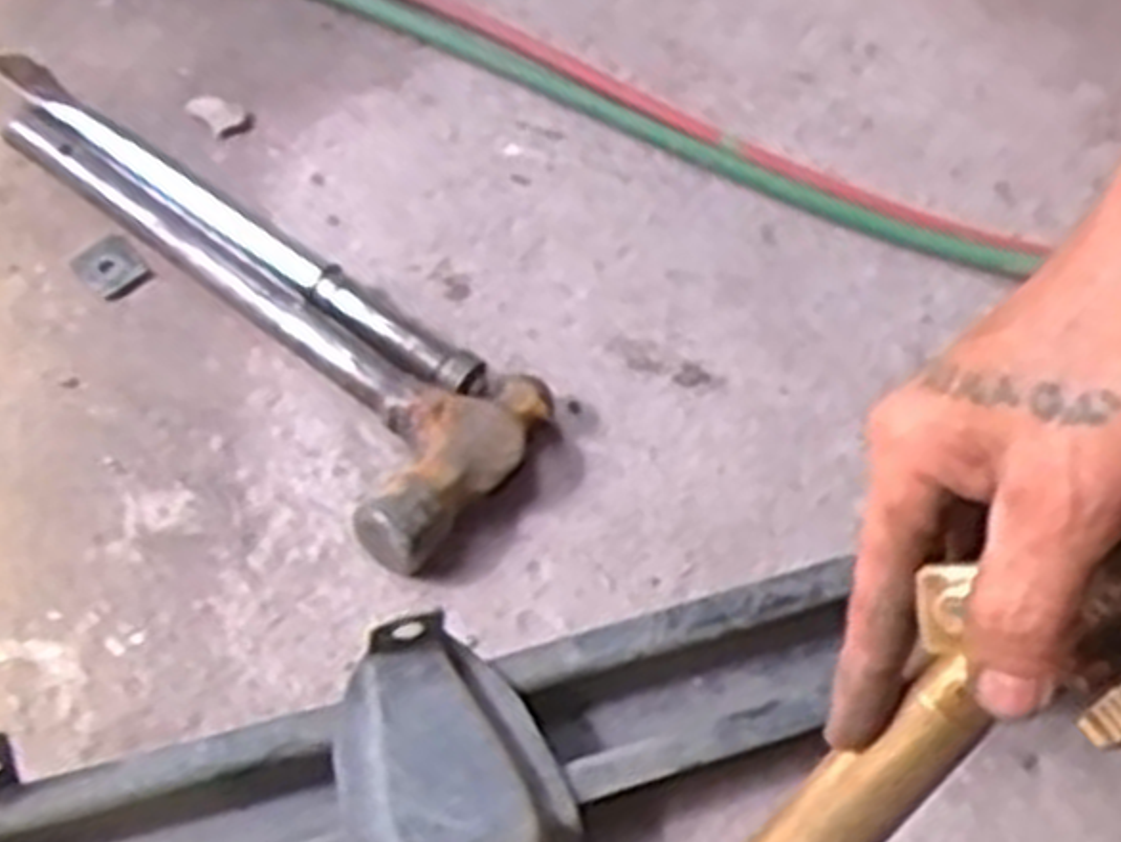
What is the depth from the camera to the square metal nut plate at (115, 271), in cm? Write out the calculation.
Edges: (84, 284), (132, 247)
Actual size across the view: about 3.3 cm
Apparent size = sqrt((132 - 84)^2 + (284 - 247)^2) = 61 px
Focal length: about 1520 px
Depth = focal length * actual size / apparent size = 1520 * 3.3 / 61 = 82.2 cm
